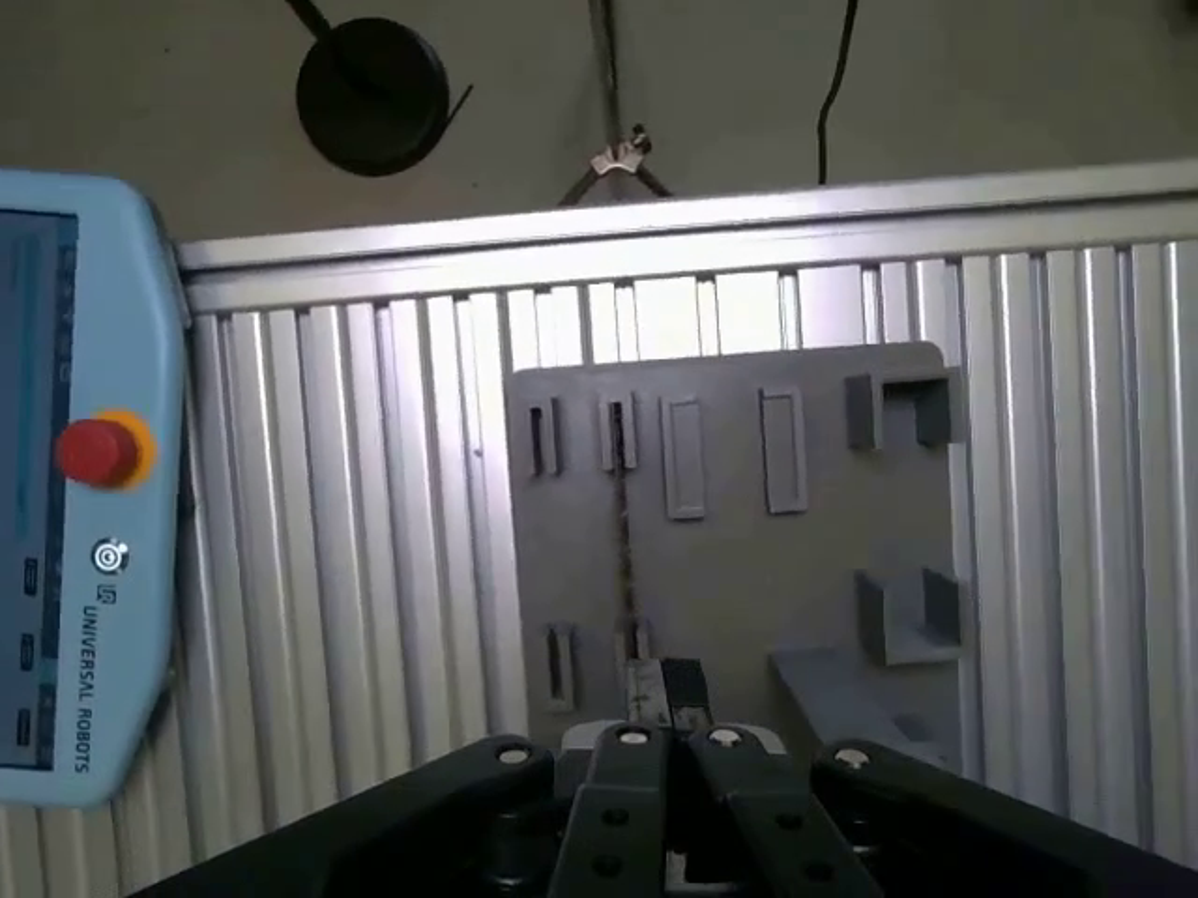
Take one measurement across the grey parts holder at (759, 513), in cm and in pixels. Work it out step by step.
Physical size ≈ 20.7 cm
Edge pixels: (517, 553), (949, 553)
Apparent size = 949 - 517 = 432 px
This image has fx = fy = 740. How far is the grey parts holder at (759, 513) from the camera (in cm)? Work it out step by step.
Distance from the camera = focal length · physical size / apparent size = 740 · 20.7 / 432 = 35.5 cm
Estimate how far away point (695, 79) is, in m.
1.12
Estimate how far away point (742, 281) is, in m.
0.35
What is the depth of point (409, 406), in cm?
36.3
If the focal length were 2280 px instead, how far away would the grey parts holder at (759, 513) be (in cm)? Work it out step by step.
Distance from the camera = focal length · physical size / apparent size = 2280 · 20.7 / 432 = 109.2 cm
